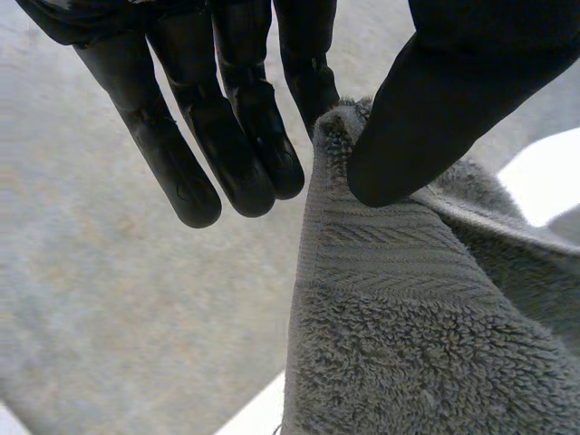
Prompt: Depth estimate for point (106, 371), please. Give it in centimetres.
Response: Roughly 62.3 centimetres.

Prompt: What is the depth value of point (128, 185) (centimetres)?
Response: Roughly 65.0 centimetres.

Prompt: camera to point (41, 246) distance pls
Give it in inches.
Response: Roughly 23.9 inches.

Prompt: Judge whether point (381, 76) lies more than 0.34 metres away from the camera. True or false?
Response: True.

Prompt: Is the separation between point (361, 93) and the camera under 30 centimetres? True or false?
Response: False.

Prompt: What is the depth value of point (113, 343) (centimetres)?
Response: Roughly 62.8 centimetres.

